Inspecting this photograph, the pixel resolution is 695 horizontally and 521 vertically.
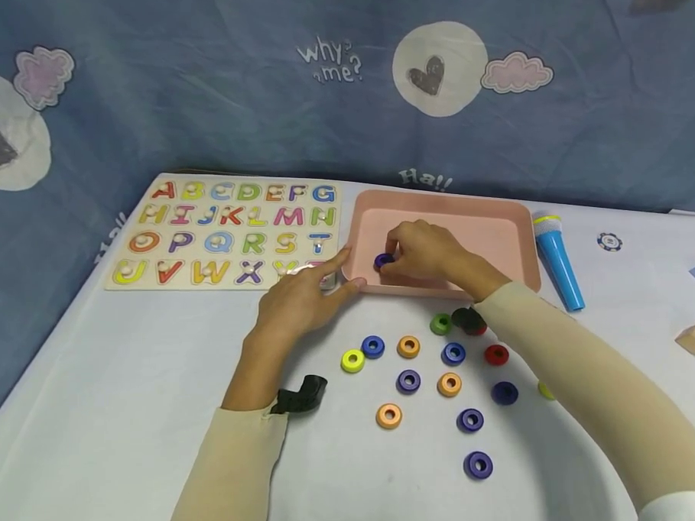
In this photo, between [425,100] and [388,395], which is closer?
[388,395]

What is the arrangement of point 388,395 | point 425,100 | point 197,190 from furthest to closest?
1. point 197,190
2. point 425,100
3. point 388,395

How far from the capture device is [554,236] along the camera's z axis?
1.681 ft

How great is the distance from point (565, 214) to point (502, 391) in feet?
1.176

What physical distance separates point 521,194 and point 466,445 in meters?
0.464

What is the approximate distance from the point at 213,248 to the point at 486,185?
45.5cm

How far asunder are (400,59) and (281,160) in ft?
0.955

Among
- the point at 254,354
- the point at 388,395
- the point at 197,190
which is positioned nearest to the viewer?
the point at 254,354

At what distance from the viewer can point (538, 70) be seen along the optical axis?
17.88 inches

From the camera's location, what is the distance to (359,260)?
1.800 ft

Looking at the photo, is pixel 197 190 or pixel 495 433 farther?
pixel 197 190

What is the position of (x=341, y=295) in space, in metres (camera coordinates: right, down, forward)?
(-0.006, 0.048, 0.459)

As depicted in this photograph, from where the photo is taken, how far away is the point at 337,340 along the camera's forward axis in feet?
1.585

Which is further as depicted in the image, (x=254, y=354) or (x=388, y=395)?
(x=388, y=395)

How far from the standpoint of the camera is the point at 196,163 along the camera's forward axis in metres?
0.685

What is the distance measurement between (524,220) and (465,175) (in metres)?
0.146

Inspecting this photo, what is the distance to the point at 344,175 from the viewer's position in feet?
2.290

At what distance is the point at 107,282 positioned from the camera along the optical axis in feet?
1.796

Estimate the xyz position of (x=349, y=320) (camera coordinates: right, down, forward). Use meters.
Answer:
(0.003, 0.090, 0.501)

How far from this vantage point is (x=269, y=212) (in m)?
0.603

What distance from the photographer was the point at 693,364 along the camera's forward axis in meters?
0.414

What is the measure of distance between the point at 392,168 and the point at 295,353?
1.278 feet

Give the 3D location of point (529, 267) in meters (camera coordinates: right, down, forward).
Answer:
(0.260, 0.011, 0.496)
